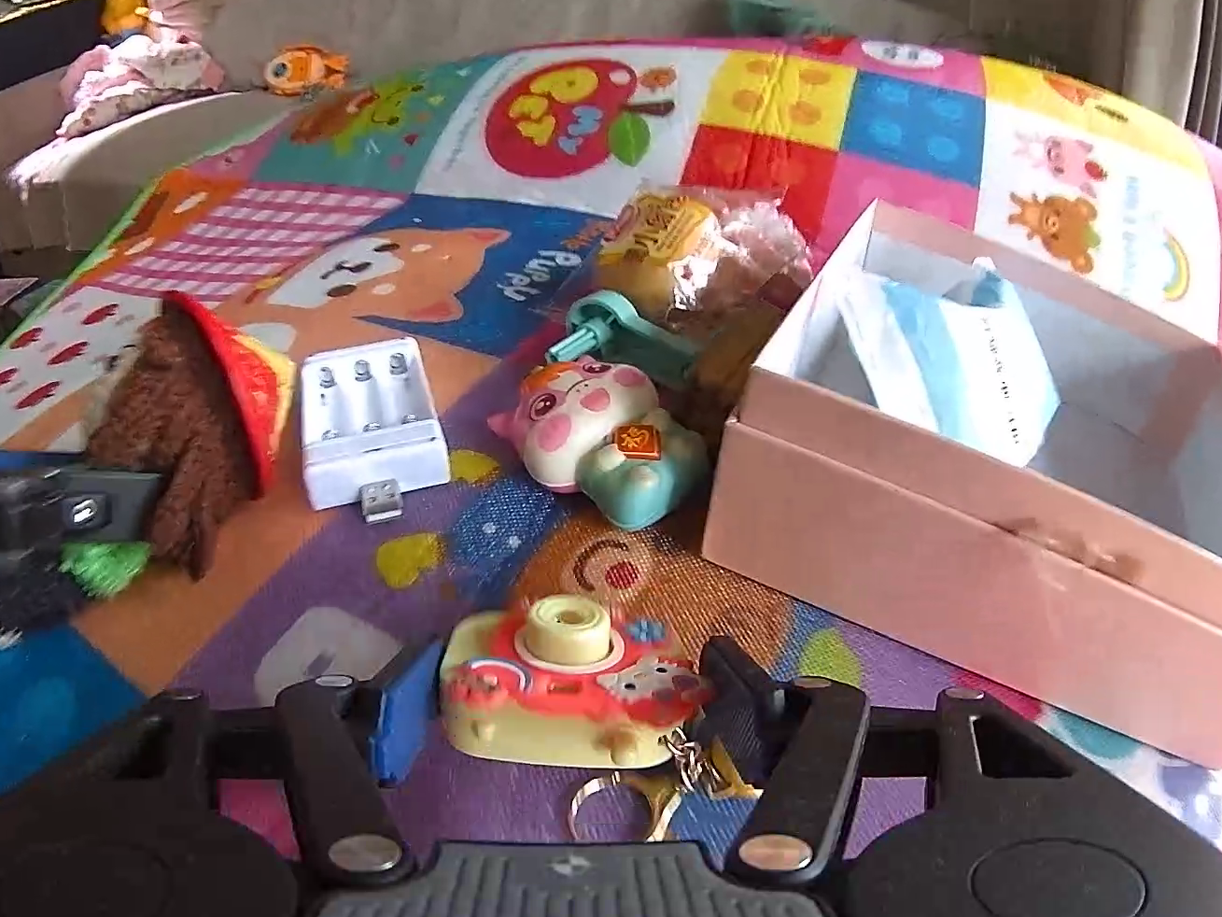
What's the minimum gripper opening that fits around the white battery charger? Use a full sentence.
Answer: Edge to edge, the white battery charger spans 4.7 centimetres.
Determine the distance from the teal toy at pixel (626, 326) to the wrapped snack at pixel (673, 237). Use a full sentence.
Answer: The direct distance between the teal toy and the wrapped snack works out to 5.0 centimetres.
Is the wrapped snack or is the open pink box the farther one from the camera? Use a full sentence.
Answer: Comparing the open pink box and the wrapped snack, the more distant object is the wrapped snack.
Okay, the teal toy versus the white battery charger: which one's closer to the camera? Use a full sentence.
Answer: Between the white battery charger and the teal toy, the nearer to the camera turns out to be the white battery charger.
